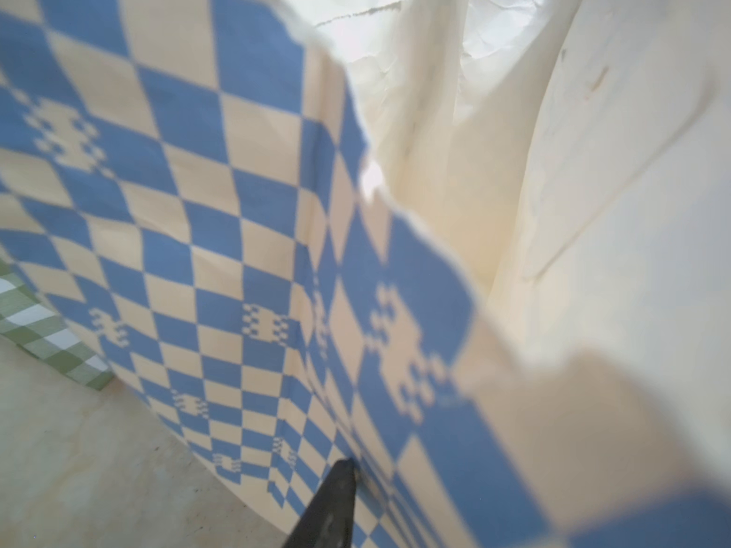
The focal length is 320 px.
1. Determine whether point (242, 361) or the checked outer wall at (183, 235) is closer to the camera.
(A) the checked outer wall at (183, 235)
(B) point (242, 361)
(A) the checked outer wall at (183, 235)
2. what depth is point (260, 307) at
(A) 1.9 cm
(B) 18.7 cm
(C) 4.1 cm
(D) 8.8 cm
(D) 8.8 cm
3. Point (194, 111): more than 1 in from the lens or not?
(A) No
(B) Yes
(B) Yes
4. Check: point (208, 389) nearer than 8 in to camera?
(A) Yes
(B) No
(A) Yes
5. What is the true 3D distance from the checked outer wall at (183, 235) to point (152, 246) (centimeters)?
0.9 cm
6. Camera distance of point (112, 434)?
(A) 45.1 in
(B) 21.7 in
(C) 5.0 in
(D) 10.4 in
(D) 10.4 in
